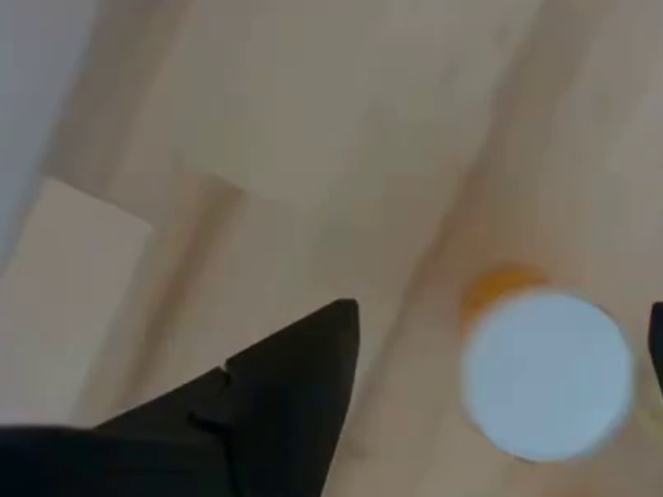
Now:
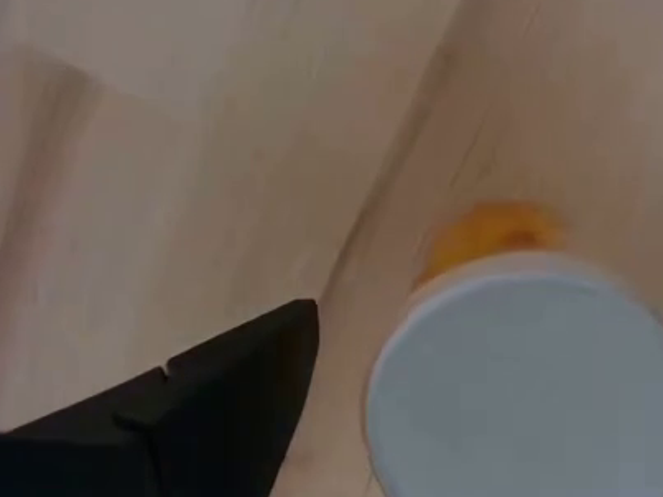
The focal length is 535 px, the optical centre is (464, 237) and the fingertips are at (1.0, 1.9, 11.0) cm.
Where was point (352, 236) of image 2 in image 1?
[413, 290]
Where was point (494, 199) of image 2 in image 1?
[504, 264]
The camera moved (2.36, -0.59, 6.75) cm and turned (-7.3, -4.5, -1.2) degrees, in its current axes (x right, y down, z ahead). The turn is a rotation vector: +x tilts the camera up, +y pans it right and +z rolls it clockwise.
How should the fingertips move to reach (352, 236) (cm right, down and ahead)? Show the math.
In image 1: (413, 290)
Lens distortion: small
Corrected for the turn = (413, 290) rotated by (7.3, 4.5, 1.2) degrees = (455, 221)
Disparity in x = 455 - 352 = 103 px
Pixels from centre = 455 - 464 = -9 px
Depth = (focal length · move right - pixels from centre · move ahead) / disparity = (535 · 2.36 - (-9) · 6.75) / 103 = (1262.6 - (-60.75)) / 103 = 1323.35 / 103 = 12.8 cm
Right of the camera = (x - centre x) · depth / focal length = (352 - 464) · 12.8 / 535 = -2.7 cm
Down from the camera = (y - centre y) · depth / focal length = (236 - 237) · 12.8 / 535 = 0.0 cm
Offset = (right, down, depth) - fingertips = (-2.7, 0.0, 12.8) - (1.0, 1.9, 11.0) = (-3.7, -1.9, 1.8) cm
If I closed now, would that point be between the fingertips? no
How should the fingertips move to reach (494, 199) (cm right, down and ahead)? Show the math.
In image 1: (504, 264)
Lens distortion: small
Corrected for the turn = (504, 264) rotated by (7.3, 4.5, 1.2) degrees = (547, 197)
Disparity in x = 547 - 494 = 53 px
Pixels from centre = 547 - 464 = 83 px
Depth = (focal length · move right - pixels from centre · move ahead) / disparity = (535 · 2.36 - 83 · 6.75) / 53 = (1262.6 - 560.25) / 53 = 702.35 / 53 = 13.3 cm
Right of the camera = (x - centre x) · depth / focal length = (494 - 464) · 13.3 / 535 = 0.7 cm
Down from the camera = (y - centre y) · depth / focal length = (199 - 237) · 13.3 / 535 = -0.9 cm
Offset = (right, down, depth) - fingertips = (0.7, -0.9, 13.3) - (1.0, 1.9, 11.0) = (-0.3, -2.8, 2.3) cm
If I closed now, would that point be between the fingertips? no
